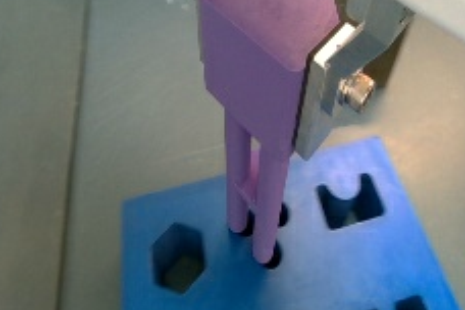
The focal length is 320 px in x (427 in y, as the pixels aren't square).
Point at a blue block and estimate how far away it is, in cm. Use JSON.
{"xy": [370, 302], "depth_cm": 22.3}
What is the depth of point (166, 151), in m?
0.343
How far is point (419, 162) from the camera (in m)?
0.338
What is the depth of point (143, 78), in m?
0.393
